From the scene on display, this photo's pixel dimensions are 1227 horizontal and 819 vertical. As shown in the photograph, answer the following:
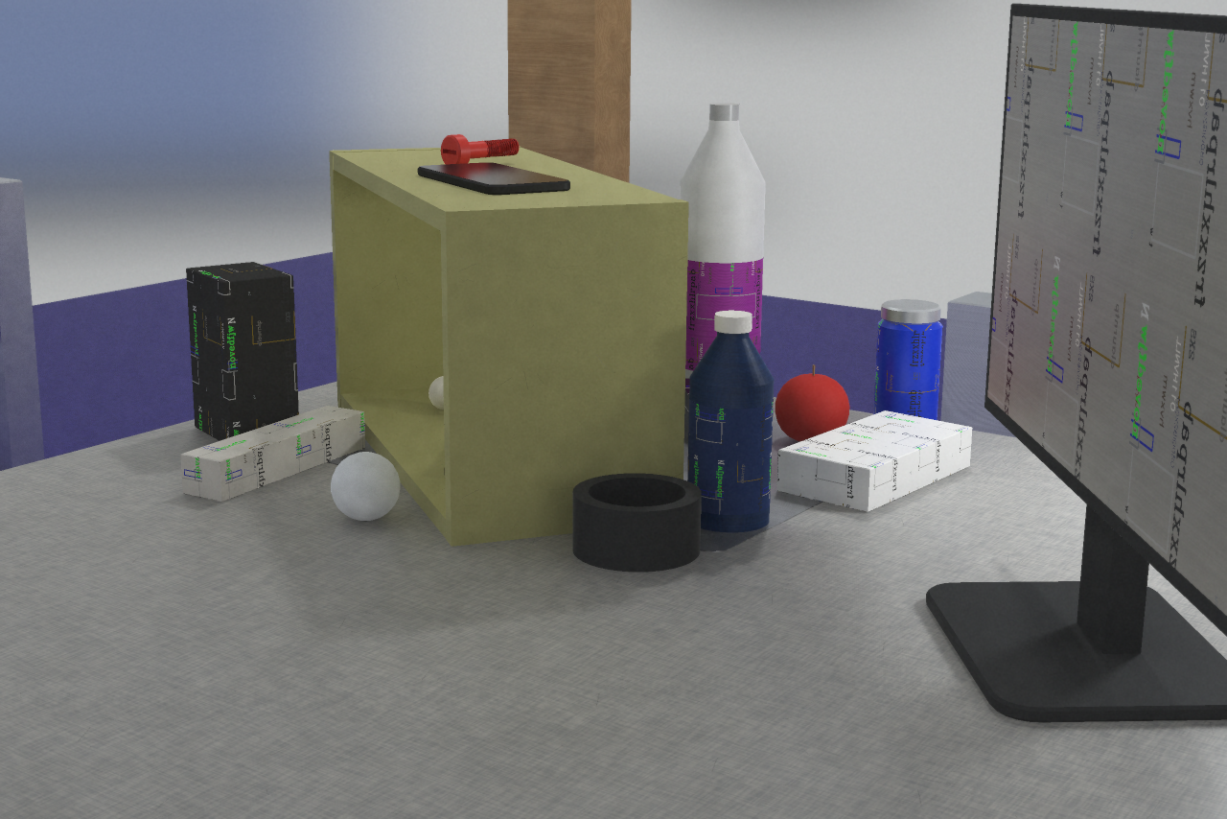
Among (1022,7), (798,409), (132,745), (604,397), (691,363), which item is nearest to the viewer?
(132,745)

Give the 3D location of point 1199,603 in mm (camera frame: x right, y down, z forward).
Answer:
(320, 106, 915)

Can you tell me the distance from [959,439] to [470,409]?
1.578 feet

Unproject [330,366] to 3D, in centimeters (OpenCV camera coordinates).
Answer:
(-92.1, -13.9, 544.5)

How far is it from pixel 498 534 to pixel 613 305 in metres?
0.204

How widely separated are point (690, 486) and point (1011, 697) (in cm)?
36.1

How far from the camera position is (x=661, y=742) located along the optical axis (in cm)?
98.7

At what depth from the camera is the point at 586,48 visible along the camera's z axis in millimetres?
3204

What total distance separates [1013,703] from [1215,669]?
15.2cm

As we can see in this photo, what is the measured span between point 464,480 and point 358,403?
0.410 m

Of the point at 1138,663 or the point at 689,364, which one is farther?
the point at 689,364

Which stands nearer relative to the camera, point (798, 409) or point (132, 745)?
point (132, 745)

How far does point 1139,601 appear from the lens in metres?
1.089

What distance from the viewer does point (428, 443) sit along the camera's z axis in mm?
1548

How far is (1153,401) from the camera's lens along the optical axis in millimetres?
980

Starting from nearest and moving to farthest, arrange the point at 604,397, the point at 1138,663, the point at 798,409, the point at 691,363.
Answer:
the point at 1138,663 → the point at 604,397 → the point at 798,409 → the point at 691,363

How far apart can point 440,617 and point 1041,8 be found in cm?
60.7

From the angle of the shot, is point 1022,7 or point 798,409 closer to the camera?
point 1022,7

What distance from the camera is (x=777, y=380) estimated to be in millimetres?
5315

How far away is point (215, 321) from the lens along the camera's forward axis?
1576mm

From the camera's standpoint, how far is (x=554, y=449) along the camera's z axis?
1.331 metres

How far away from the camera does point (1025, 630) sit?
1136 millimetres

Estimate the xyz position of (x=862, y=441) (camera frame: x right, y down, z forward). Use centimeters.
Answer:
(22.1, 2.9, 148.6)
